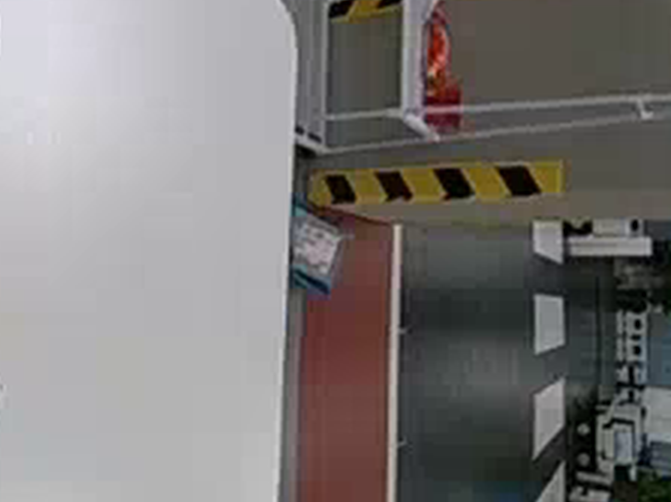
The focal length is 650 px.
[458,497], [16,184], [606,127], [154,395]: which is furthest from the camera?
[458,497]

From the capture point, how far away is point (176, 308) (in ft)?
1.18

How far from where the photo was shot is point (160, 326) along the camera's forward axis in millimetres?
347

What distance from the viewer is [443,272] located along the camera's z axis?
3.81 meters

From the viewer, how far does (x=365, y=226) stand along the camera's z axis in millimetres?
2724

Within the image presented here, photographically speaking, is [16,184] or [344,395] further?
[344,395]

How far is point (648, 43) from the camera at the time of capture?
184.8cm

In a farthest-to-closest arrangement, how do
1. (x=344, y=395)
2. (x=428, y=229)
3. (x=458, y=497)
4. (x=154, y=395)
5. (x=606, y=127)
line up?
(x=458, y=497) → (x=428, y=229) → (x=344, y=395) → (x=606, y=127) → (x=154, y=395)

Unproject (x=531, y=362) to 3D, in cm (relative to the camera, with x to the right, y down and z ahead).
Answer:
(172.5, 99.0, 616.8)

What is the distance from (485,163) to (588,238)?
7.32 meters

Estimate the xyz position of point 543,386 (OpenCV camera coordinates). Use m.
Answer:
(1.980, 1.303, 6.688)

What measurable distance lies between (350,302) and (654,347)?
12.78 meters

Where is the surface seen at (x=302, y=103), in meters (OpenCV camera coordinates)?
(-0.109, -0.472, 2.065)

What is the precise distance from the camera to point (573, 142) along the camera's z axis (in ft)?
6.27

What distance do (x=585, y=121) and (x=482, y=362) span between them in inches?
117.77

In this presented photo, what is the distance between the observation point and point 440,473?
12.149ft

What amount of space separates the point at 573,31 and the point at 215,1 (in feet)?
5.85

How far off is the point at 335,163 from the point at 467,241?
88.37 inches

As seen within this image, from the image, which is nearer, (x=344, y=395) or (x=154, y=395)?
(x=154, y=395)

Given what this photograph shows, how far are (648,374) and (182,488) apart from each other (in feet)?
48.66

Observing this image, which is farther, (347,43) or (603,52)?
(347,43)

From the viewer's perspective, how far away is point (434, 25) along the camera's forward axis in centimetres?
186.5

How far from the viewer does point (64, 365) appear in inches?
11.30
